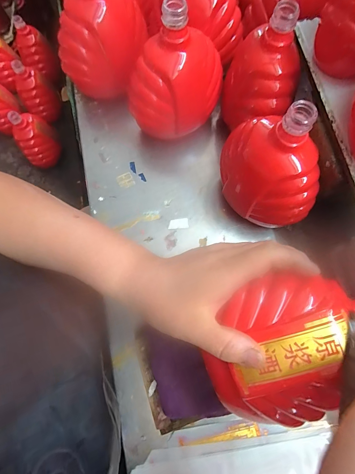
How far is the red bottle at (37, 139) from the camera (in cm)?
73.5
